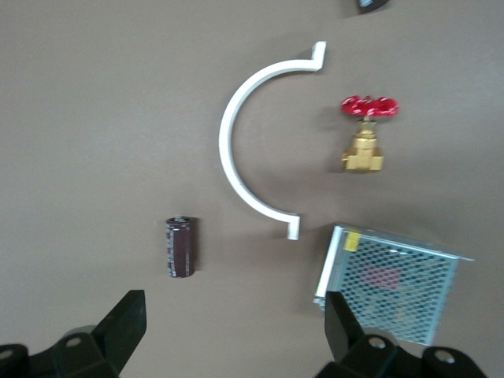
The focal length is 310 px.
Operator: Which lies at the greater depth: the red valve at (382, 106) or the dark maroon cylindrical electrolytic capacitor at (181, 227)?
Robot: dark maroon cylindrical electrolytic capacitor
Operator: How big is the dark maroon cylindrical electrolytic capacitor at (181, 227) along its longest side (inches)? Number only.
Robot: 2.6
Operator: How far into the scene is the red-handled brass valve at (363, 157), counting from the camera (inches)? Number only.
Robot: 11.9
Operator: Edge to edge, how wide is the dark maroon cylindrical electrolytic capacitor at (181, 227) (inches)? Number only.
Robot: 1.1
